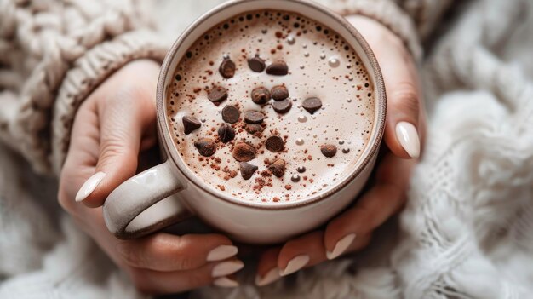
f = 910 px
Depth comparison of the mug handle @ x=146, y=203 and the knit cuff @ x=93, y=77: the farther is the knit cuff.
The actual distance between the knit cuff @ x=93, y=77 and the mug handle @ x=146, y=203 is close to 0.099m.
